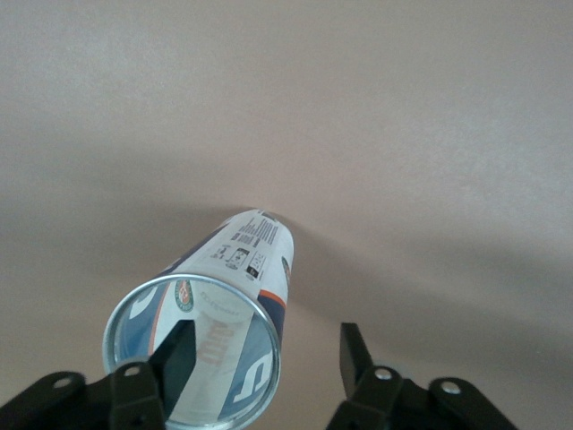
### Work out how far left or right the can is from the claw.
0.016 m to the left

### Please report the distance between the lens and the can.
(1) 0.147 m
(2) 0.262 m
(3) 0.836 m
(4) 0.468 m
1

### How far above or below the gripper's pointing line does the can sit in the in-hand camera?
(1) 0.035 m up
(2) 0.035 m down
1

